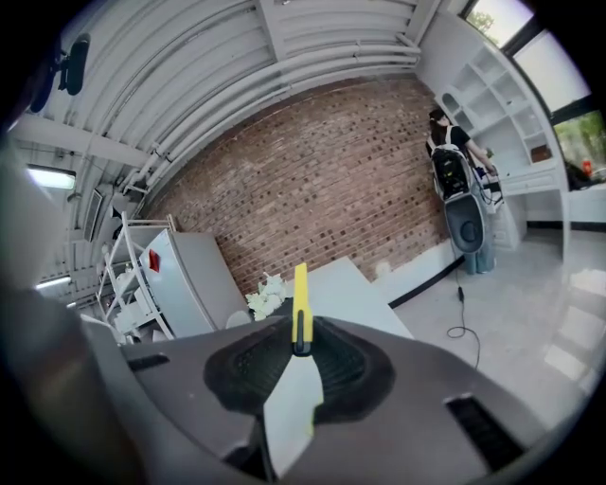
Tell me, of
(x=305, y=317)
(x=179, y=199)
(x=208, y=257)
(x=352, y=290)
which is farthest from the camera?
(x=179, y=199)

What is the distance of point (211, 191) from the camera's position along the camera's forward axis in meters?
1.329

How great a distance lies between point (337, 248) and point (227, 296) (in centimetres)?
106.8

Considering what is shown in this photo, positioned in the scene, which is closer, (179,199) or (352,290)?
(352,290)

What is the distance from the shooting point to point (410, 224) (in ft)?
3.906

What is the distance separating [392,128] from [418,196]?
0.765m

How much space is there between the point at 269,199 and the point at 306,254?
619 mm

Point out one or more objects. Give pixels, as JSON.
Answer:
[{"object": "knife", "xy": [300, 301]}]

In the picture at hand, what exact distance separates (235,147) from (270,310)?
1.605 meters

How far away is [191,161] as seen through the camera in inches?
51.96

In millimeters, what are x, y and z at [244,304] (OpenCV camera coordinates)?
(-594, 598, 1299)

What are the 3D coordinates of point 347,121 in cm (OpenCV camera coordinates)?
(42.3, -122.9, 115.2)

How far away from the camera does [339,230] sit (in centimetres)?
126.2

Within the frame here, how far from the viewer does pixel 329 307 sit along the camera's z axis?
0.526 meters

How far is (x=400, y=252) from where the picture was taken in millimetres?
1225

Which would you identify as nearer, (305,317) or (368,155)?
(305,317)

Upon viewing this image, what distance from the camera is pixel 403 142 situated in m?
1.116

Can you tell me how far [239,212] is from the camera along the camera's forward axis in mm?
1324
